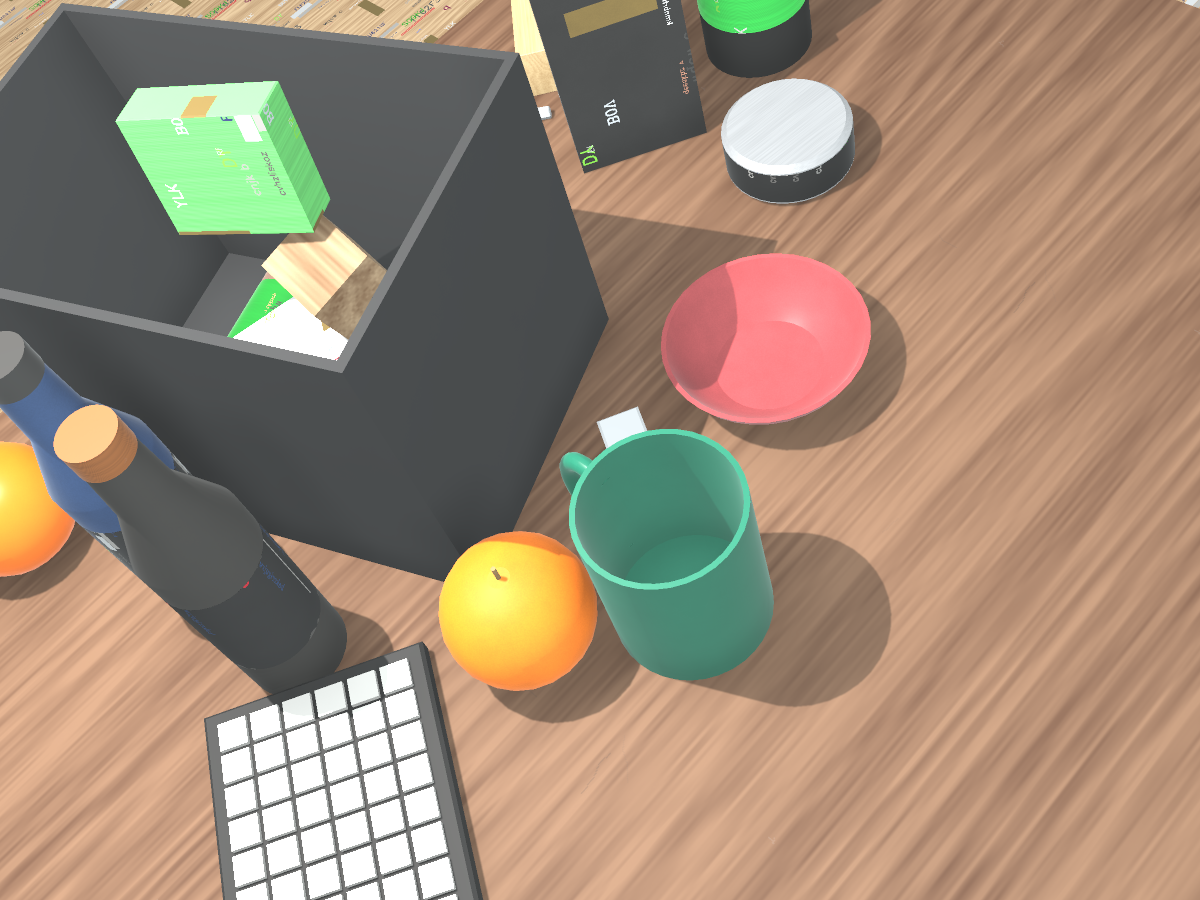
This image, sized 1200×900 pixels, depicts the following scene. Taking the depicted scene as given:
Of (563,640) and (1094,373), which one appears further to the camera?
(1094,373)

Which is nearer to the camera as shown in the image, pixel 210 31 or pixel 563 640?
pixel 563 640

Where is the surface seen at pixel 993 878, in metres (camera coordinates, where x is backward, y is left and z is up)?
(-0.619, -0.184, -0.200)

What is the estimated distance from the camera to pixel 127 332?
0.626 m

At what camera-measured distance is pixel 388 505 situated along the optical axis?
2.278ft

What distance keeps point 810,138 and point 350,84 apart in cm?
29.4

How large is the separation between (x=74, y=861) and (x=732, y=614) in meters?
0.386

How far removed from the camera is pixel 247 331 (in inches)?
31.76

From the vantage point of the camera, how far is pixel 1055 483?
719mm

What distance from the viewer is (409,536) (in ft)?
2.373

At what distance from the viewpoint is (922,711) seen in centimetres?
66.8

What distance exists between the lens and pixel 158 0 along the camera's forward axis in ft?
7.793

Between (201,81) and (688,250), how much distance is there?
31.5 centimetres

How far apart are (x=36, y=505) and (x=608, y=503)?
1.168 ft

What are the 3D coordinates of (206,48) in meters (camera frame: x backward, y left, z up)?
(-0.747, 0.222, 0.226)

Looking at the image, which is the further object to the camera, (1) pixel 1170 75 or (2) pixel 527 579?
(1) pixel 1170 75

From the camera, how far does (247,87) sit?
0.675 meters

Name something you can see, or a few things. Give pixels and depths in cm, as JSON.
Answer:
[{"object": "bowl", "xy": [766, 338], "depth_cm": 80.6}, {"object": "block", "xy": [327, 275], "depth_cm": 71.7}]
